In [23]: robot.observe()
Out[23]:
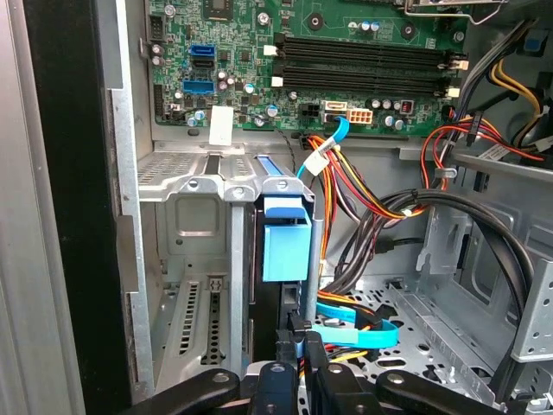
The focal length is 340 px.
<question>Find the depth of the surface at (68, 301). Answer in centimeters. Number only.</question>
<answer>13</answer>
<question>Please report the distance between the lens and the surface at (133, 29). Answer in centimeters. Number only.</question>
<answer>21</answer>
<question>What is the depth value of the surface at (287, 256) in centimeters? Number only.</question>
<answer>15</answer>
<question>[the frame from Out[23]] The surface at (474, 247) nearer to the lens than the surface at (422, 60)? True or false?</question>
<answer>false</answer>
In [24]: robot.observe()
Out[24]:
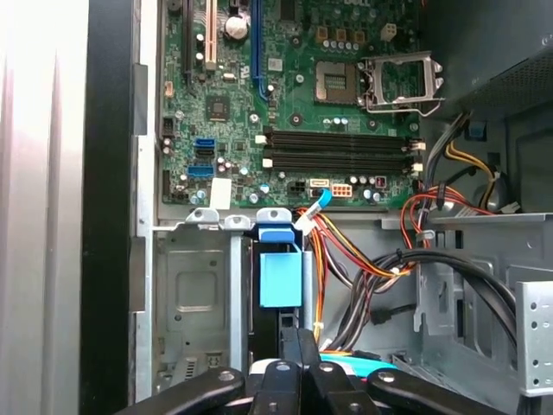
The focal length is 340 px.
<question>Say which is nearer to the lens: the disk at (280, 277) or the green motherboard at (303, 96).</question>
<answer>disk</answer>
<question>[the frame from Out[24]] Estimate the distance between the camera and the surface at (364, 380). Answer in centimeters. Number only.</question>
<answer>11</answer>
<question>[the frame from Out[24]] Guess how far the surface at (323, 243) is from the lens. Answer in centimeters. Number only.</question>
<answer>27</answer>
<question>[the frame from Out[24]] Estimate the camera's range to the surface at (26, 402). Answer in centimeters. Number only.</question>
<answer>28</answer>
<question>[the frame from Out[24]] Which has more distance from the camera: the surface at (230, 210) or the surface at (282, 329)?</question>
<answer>surface at (230, 210)</answer>
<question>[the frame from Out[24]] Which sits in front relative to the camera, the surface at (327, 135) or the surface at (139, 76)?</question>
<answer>surface at (139, 76)</answer>
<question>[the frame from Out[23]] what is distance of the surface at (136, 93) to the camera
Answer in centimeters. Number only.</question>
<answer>23</answer>
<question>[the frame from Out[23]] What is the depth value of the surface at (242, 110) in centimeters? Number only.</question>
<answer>26</answer>
